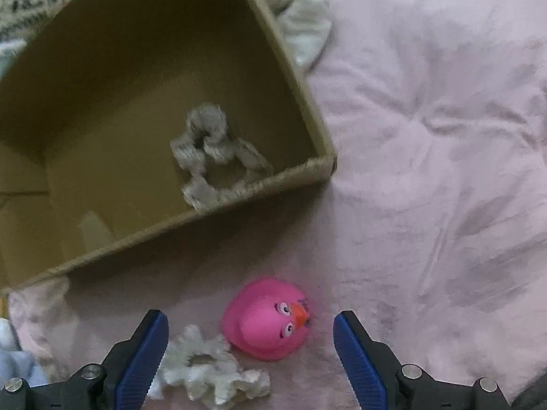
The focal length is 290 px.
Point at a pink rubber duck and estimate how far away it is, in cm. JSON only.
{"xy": [266, 324], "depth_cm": 12.6}
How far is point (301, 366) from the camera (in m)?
0.148
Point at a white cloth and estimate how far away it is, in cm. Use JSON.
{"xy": [303, 18], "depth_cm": 18.3}
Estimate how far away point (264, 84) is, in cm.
18.5
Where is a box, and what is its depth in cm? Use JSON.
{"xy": [319, 125], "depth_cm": 9.0}
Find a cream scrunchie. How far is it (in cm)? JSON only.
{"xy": [213, 373], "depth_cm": 14.8}
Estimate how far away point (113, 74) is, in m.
0.218
